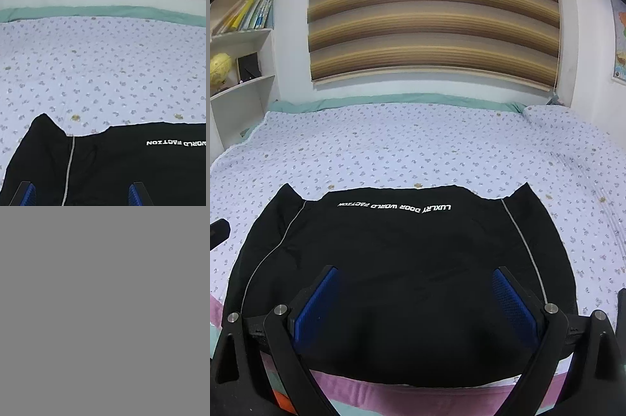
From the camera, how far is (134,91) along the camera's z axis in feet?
1.894

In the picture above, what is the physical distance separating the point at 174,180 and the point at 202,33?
33.24 inches

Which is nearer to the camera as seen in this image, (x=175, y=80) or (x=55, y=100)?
(x=55, y=100)

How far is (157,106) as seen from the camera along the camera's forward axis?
1.747 feet

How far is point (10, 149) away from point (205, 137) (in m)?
0.335

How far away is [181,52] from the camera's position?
78.1 centimetres

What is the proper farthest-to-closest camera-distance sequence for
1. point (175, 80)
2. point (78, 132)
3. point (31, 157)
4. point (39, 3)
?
1. point (39, 3)
2. point (175, 80)
3. point (78, 132)
4. point (31, 157)

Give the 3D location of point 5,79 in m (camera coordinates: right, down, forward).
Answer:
(-0.273, -0.072, 0.603)

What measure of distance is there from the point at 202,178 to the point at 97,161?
0.146 m

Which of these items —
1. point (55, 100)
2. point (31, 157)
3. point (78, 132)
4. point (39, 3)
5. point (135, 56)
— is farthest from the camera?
point (39, 3)

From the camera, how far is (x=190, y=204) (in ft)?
0.752

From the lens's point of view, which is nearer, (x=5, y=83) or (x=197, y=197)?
(x=197, y=197)

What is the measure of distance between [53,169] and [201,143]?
212mm

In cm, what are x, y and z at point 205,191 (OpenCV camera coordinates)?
(12.7, 10.3, 24.2)

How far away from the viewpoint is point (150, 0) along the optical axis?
3.331 feet

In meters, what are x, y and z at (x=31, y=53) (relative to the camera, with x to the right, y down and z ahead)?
(-0.233, -0.169, 0.723)

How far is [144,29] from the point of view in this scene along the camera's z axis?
35.56 inches

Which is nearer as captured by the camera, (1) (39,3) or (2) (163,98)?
(2) (163,98)

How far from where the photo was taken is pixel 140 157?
0.957 feet

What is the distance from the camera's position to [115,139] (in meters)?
0.334

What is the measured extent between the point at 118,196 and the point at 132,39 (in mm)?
690

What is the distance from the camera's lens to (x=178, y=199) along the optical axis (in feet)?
0.775

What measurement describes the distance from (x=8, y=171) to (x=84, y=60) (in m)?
0.484
